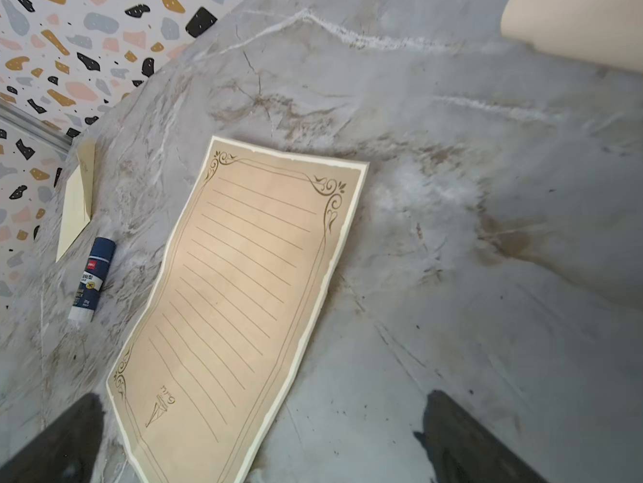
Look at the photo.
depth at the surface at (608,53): 16.6 cm.
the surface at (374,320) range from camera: 19.2 cm.
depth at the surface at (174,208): 34.6 cm.
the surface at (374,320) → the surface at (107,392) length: 27.8 cm.
